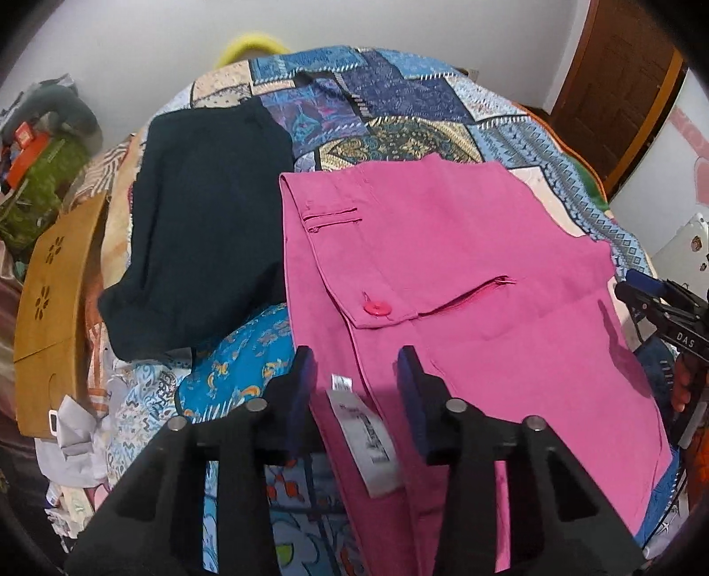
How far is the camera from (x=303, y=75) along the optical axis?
421 mm

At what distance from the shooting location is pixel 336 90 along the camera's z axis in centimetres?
40.8

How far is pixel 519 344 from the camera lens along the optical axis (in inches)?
6.27

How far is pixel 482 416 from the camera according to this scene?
7.0 cm

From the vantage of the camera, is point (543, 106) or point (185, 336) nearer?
point (185, 336)

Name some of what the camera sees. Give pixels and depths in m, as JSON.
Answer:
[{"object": "pink pants", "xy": [488, 275], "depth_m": 0.189}, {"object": "bed", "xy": [510, 120], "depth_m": 0.368}]

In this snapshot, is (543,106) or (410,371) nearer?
(410,371)

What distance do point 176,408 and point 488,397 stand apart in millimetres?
274

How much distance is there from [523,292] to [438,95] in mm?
431

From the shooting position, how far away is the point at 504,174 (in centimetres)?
31.2

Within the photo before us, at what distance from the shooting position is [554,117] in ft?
4.642

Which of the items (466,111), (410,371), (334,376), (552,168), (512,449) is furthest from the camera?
(466,111)

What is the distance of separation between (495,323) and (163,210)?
337mm

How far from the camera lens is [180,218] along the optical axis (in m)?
0.237

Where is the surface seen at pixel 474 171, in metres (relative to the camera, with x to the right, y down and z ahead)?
(0.152, -0.145, 0.301)

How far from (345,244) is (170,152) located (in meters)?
0.263

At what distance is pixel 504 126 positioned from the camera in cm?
36.9

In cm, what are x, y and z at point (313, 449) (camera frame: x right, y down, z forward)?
(-2.0, 7.7, 11.1)
